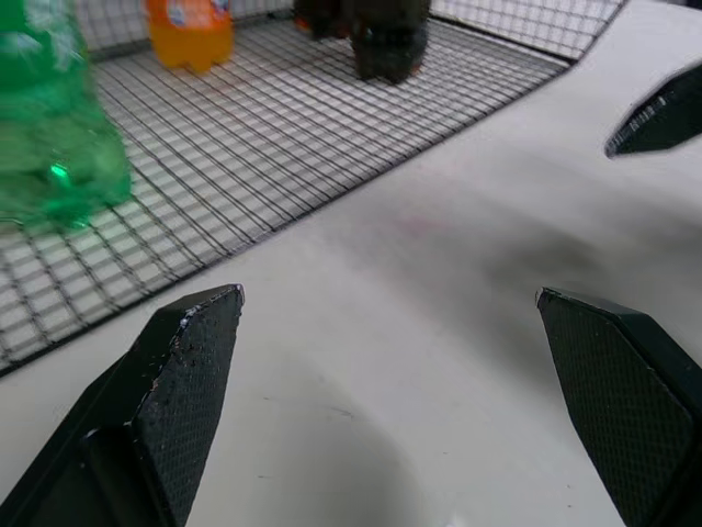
[request] What depth does the camera see point [562, 211] at?
[reply] 0.234 m
[request] camera to point [23, 123] distance pls
[reply] 0.168 m
[request] Quick one: depth of point [156, 248]?
[reply] 0.206 m
[request] Need the closer of point [255, 473] and point [438, 226] to the camera.
[reply] point [255, 473]
[request] At what distance from the camera does point [173, 419] appear?
[reply] 0.067 m
[request] What's the depth to point [125, 262]?
[reply] 0.198 m
[request] Can you estimate how far point [255, 473] is from point [438, 226]?
[reply] 0.143 m
